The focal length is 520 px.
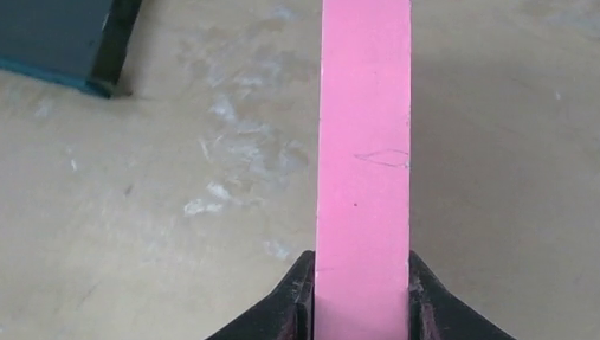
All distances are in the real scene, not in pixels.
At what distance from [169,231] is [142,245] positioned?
2.6 centimetres

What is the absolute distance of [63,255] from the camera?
462 mm

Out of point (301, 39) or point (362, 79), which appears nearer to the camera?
point (362, 79)

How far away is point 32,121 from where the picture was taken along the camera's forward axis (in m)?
0.485

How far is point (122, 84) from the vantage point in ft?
1.581

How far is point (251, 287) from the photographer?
440mm

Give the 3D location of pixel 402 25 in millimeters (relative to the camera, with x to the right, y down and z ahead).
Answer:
(27, -38, 134)

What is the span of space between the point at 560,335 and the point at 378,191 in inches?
14.58

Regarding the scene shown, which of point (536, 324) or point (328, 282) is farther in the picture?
point (536, 324)

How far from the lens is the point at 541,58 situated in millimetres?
447

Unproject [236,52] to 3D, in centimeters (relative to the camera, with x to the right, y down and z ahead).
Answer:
(-5.5, -10.3, 47.7)

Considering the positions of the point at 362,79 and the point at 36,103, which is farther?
the point at 36,103

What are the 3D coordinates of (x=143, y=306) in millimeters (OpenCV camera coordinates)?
(-131, 115, 446)

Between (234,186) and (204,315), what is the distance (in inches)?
4.42

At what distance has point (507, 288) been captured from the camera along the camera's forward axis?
1.365 ft

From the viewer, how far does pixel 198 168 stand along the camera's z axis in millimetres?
462

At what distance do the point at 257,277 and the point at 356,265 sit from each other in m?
0.330

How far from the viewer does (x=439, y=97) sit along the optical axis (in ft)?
1.479

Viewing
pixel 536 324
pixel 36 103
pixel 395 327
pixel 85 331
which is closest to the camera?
pixel 395 327

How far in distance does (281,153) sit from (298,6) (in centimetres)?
13.5

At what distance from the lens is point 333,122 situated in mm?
130

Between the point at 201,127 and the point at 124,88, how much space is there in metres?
0.077

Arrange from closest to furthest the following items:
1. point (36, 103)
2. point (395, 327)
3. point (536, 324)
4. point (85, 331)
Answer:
point (395, 327) < point (536, 324) < point (85, 331) < point (36, 103)
